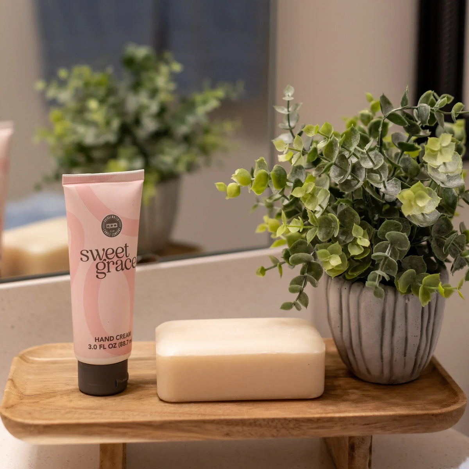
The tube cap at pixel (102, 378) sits 0.551 meters from the camera.
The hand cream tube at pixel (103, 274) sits 0.541 meters from the camera.
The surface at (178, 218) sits 0.756 meters from the camera.
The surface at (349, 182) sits 0.533 meters from the camera.
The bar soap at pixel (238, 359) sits 0.544 meters from the camera.
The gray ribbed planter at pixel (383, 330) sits 0.550 meters from the camera.
